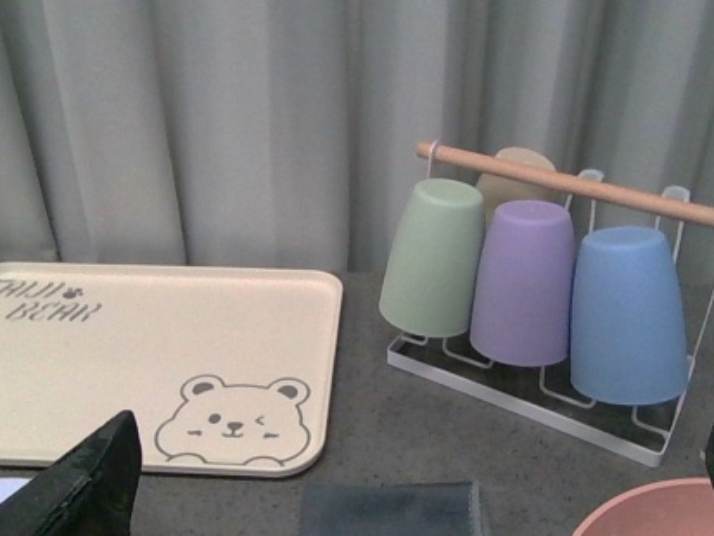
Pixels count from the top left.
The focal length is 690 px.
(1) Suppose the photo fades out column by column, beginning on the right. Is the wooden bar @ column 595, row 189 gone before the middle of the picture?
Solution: Yes
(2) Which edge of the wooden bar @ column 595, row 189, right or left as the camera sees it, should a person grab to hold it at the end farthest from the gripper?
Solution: Right
